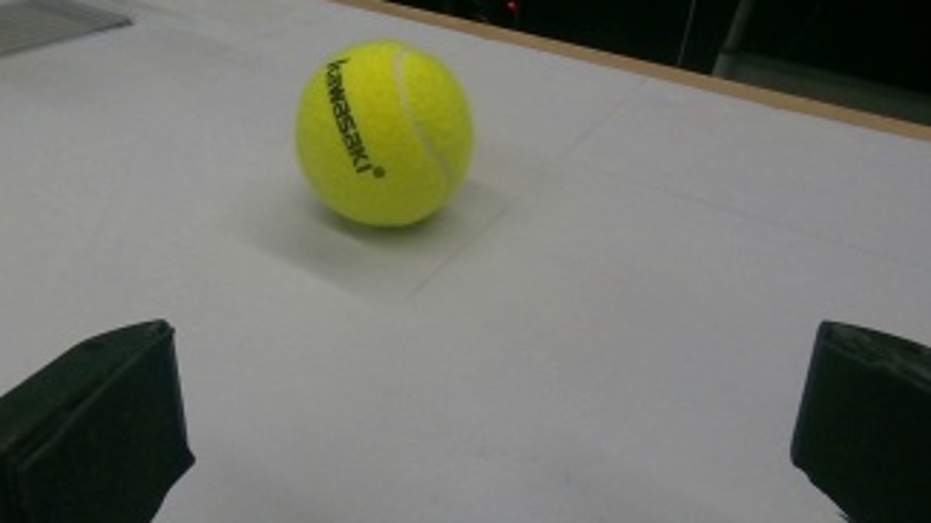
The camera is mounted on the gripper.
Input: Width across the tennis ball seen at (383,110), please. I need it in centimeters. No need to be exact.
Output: 6 centimeters
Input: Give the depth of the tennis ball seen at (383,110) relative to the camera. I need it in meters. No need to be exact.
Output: 0.20 meters
